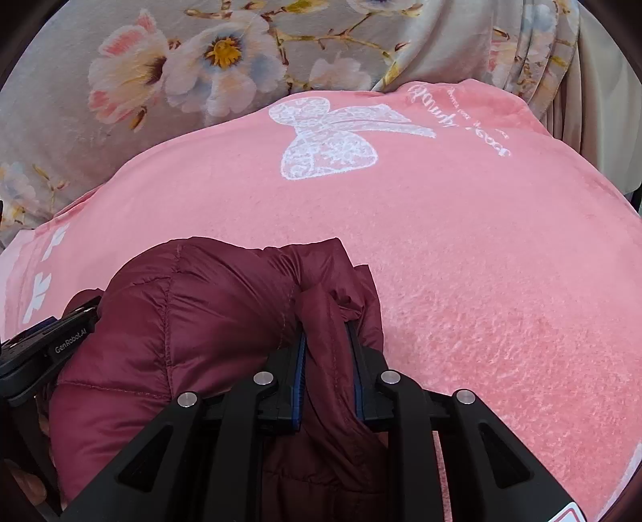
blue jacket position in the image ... can't see any blue jacket
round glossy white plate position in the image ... not visible
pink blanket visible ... yes
